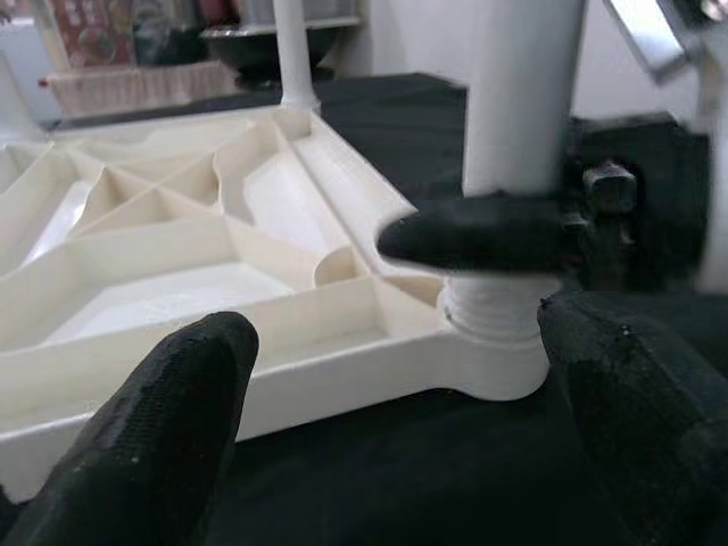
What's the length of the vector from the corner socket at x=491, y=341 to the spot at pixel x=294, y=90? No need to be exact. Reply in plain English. My estimate is 469 mm.
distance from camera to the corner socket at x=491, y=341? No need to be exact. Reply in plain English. The camera is 193 mm from the corner socket at x=491, y=341.
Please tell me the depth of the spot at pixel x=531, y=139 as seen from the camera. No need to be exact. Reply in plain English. It's about 154 mm away.
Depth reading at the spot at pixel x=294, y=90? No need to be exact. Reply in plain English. Close to 563 mm.
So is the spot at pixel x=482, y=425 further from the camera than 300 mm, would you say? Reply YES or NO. NO
